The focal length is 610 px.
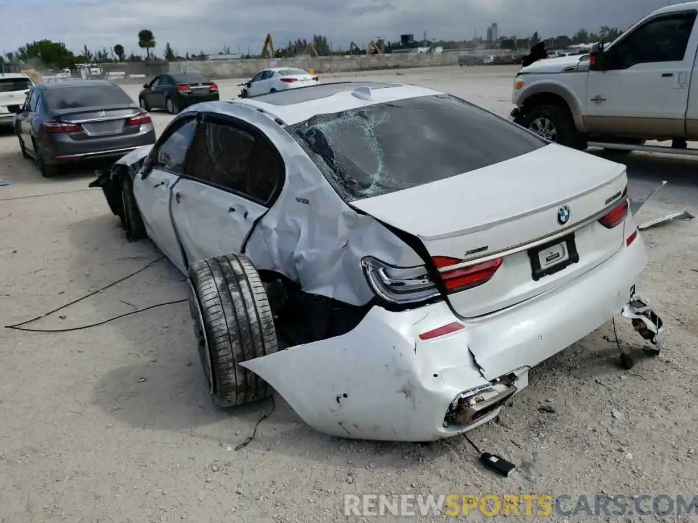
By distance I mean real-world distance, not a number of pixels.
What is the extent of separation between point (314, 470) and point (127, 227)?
173 inches

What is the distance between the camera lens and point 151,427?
3206 mm

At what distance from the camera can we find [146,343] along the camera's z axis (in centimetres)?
414

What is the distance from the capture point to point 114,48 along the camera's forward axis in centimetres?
7345

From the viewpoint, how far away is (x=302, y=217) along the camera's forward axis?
10.3 feet

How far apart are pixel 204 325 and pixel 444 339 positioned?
1.28 m

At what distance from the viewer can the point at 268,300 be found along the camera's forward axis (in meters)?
3.18

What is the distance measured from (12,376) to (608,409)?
3.51 metres

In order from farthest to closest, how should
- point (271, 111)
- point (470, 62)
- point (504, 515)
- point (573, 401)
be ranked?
1. point (470, 62)
2. point (271, 111)
3. point (573, 401)
4. point (504, 515)

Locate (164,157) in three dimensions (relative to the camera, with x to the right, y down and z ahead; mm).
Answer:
(-1518, -855, 5008)

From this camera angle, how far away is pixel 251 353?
9.99 feet

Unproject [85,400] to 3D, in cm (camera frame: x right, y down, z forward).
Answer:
(-152, 80, 351)

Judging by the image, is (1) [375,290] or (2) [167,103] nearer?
(1) [375,290]

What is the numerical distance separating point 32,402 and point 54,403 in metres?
0.15

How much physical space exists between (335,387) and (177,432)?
1022 mm

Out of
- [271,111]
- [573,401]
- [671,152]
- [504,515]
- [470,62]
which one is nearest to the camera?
[504,515]

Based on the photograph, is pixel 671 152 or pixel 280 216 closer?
pixel 280 216

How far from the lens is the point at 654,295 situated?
432 centimetres

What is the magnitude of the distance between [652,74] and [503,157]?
5360 millimetres

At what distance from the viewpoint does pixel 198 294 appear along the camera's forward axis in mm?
3200

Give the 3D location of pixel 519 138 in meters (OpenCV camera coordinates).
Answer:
(1.02, -0.74, 3.63)

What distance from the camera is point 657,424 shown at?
114 inches

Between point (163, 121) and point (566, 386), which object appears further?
point (163, 121)
